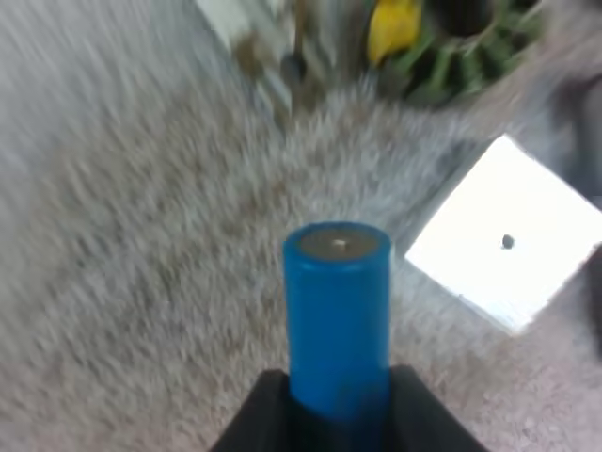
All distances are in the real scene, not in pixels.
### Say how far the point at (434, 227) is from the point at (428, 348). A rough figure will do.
I'd say 5 cm.

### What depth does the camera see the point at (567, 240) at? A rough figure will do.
That's 15 cm.

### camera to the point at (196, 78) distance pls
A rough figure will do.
Somewhere near 18 cm.

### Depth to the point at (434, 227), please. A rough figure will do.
Looks like 16 cm.

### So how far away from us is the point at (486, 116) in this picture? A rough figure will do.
Somewhere near 18 cm.

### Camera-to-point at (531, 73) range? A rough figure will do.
Roughly 17 cm.

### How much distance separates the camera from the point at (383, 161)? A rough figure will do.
The depth is 18 cm.

